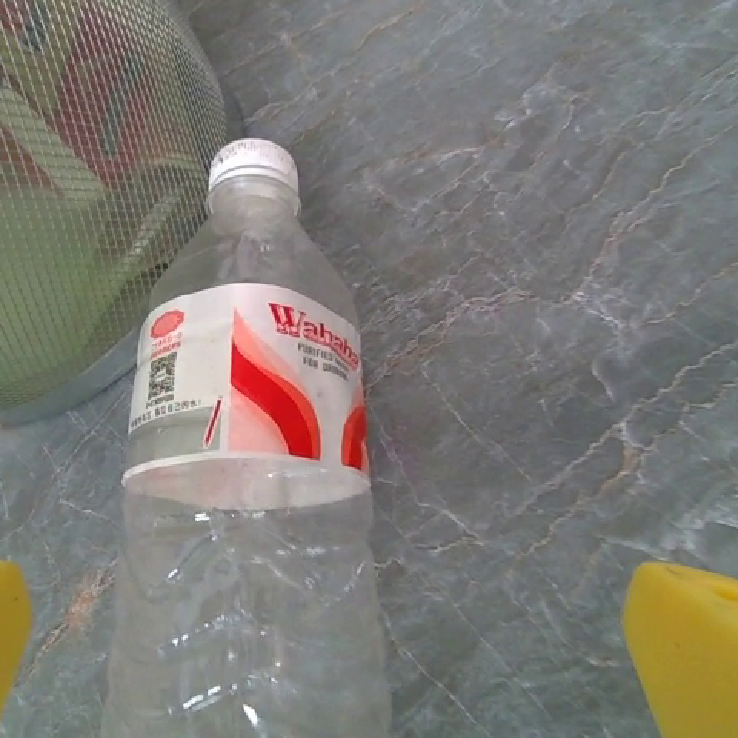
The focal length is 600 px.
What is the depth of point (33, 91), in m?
0.165
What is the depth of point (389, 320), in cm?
21.2
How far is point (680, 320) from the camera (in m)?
0.173
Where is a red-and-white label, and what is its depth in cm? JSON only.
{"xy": [248, 369], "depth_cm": 15.2}
